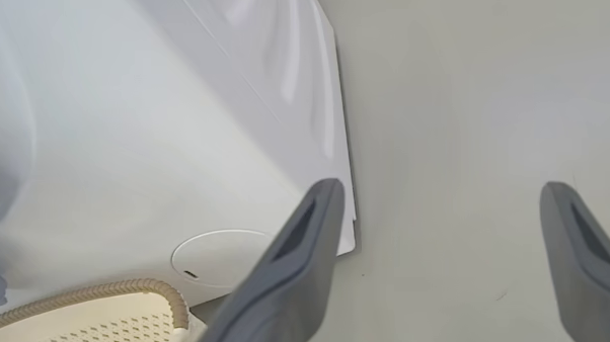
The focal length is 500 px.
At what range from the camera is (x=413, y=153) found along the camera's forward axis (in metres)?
0.536

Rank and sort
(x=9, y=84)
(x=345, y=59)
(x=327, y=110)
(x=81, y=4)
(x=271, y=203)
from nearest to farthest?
(x=81, y=4), (x=9, y=84), (x=271, y=203), (x=327, y=110), (x=345, y=59)

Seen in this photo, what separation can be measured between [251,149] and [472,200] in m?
0.217

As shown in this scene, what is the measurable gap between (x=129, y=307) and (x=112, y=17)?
27.5 cm

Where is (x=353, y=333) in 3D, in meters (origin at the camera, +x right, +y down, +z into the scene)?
(0.044, 0.143, 0.458)

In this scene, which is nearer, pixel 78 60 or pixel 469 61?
pixel 78 60

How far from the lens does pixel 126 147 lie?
378 millimetres

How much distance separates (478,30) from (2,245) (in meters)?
0.528

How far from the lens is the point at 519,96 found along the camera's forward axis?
0.502m

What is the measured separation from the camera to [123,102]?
0.348 meters

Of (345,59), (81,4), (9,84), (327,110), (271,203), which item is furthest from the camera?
(345,59)

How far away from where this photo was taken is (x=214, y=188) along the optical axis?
417 millimetres

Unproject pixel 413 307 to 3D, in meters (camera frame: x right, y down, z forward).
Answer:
(0.095, 0.119, 0.438)

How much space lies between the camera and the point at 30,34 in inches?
12.18

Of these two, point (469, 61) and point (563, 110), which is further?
point (469, 61)

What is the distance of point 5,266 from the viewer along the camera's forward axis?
0.484 metres

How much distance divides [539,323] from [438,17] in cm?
43.4

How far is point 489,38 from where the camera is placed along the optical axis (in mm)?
574

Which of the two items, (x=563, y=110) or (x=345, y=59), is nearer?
(x=563, y=110)

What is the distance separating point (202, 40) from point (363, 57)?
37.2cm

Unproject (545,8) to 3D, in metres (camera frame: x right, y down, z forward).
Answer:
(0.296, -0.202, 0.555)

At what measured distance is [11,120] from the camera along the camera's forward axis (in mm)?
372

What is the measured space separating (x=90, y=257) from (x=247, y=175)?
167mm
